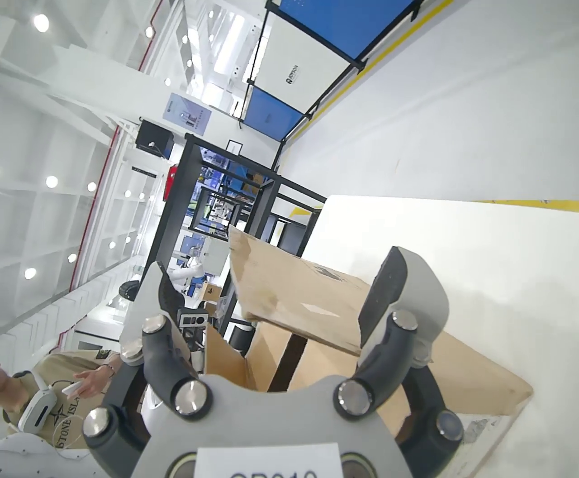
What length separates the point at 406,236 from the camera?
0.367 metres

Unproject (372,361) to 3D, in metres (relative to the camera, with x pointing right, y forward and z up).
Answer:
(0.027, 0.065, -0.037)

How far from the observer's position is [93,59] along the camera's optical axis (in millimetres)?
2610

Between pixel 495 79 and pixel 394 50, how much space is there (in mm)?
1341

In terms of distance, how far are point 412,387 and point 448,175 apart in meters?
1.252

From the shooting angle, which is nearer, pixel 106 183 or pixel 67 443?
pixel 67 443

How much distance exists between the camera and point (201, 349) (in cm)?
43.8

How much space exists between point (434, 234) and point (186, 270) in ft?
5.479

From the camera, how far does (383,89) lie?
1793 millimetres

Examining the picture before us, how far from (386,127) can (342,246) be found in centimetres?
147.7

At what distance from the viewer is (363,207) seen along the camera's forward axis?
1.671 feet

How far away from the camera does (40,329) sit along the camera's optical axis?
3.660 metres

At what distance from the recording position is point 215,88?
436.9 cm

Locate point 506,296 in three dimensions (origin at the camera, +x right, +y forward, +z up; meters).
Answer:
(0.241, 0.217, -0.060)

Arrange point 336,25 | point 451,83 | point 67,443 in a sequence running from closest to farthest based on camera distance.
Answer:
point 67,443 → point 451,83 → point 336,25

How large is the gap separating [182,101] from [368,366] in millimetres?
3869

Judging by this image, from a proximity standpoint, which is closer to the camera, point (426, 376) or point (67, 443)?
point (426, 376)

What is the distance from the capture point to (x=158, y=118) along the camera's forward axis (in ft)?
9.838

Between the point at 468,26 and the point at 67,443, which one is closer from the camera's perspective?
the point at 67,443

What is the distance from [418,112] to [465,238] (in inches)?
57.68

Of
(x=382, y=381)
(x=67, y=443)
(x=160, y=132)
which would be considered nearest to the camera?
(x=382, y=381)

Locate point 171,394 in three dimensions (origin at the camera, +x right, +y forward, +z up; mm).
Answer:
(-31, 60, -43)

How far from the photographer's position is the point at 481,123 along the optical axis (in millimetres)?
920
